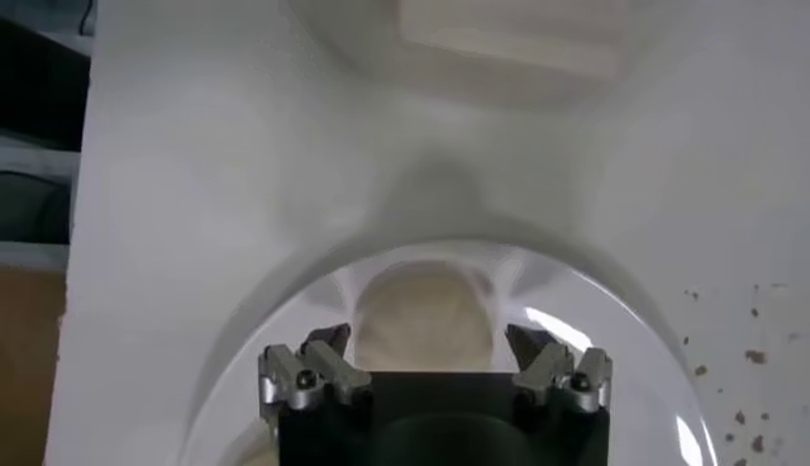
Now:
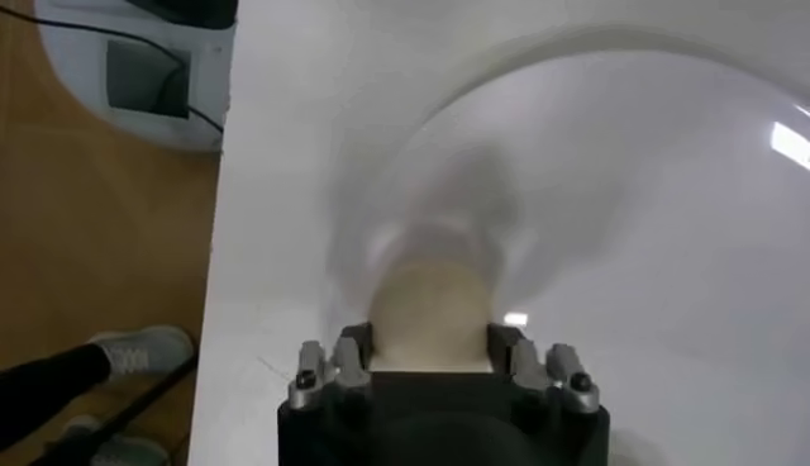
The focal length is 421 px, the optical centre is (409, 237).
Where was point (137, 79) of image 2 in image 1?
[6, 206]
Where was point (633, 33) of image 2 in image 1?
[450, 212]
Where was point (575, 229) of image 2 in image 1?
hidden
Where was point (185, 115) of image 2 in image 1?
[65, 241]
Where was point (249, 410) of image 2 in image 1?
out of view
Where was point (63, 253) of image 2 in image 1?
out of view
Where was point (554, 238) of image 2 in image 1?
hidden
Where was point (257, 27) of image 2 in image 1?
[95, 227]
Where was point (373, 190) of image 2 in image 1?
[214, 392]
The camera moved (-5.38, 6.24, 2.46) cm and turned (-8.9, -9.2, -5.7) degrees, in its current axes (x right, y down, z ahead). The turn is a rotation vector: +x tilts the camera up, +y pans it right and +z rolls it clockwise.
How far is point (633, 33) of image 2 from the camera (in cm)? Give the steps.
In image 1: (450, 212)
Lens distortion: small
Corrected for the turn = (450, 212) rotated by (8.9, 9.2, 5.7) degrees = (527, 151)
Parallax in y = 151 - 33 = 118 px
Pixels from centre = 151 - 237 = -86 px
Depth = (focal length * move down - pixels from centre * move ahead) / parallax = (421 * 6.24 - (-86) * 2.46) / 118 = (2627.04 - (-211.56)) / 118 = 2838.6 / 118 = 24.1 cm
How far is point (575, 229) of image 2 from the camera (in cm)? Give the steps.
In image 1: hidden, so can't triangulate
Estimated depth: about 23.8 cm
